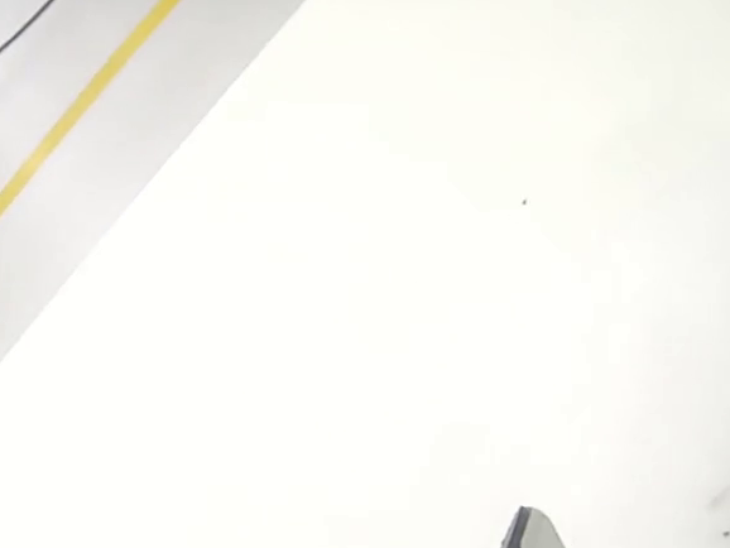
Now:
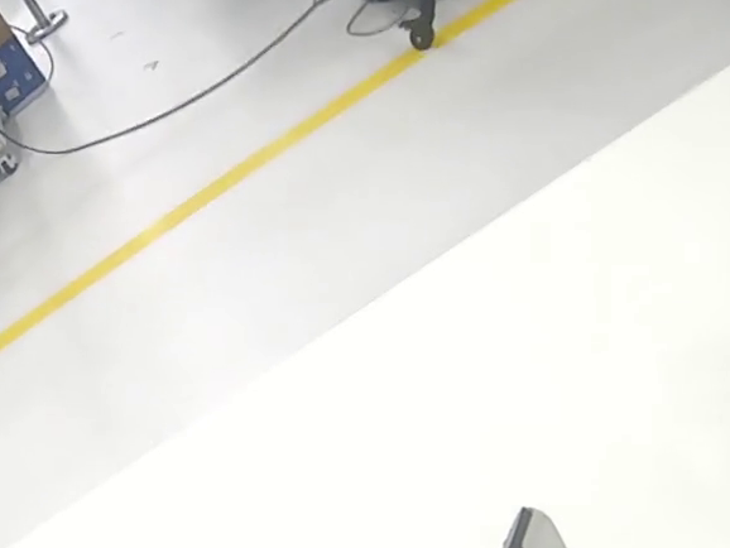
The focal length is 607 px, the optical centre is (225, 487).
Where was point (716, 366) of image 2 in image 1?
[487, 132]
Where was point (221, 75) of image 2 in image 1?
out of view
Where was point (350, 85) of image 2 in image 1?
out of view
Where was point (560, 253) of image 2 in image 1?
[328, 58]
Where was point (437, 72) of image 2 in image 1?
out of view
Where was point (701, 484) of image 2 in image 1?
[481, 259]
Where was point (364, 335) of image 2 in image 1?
[157, 202]
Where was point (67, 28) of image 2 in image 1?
out of view
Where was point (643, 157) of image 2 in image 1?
out of view
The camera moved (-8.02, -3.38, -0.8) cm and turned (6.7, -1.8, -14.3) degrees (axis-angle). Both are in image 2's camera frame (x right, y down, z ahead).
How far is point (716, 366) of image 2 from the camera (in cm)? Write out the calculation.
Match in image 1: (487, 132)
Lens distortion: too large to triangulate
Depth ≈ 28.1 cm
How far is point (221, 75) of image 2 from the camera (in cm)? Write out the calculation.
Match in image 1: out of view, so can't triangulate
Depth ≈ 233.0 cm
